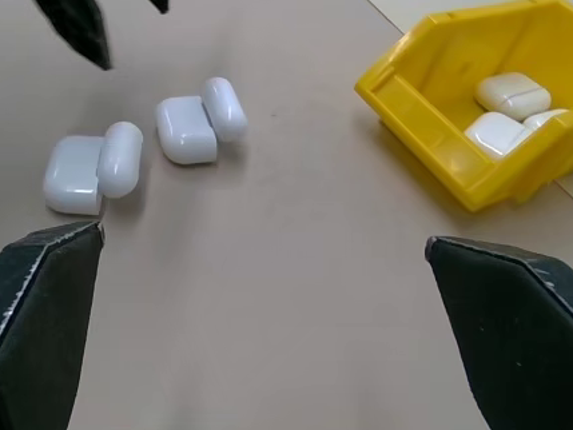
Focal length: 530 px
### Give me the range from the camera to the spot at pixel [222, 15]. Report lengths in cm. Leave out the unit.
43.1

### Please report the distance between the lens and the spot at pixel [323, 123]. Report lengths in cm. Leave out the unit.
35.8

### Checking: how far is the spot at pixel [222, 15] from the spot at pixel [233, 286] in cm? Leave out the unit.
26.6

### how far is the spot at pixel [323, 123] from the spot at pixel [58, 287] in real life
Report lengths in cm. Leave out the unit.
30.1

